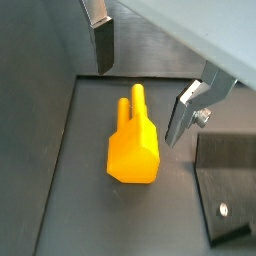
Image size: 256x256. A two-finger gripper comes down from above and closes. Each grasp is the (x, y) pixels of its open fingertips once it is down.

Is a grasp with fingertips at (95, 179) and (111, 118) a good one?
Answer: No

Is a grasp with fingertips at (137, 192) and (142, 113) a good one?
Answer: Yes

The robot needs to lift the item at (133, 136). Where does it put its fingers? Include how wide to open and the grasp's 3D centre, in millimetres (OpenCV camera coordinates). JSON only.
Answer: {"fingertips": [[131, 113], [134, 190]], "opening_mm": 88, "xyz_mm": [10, 18, 206]}

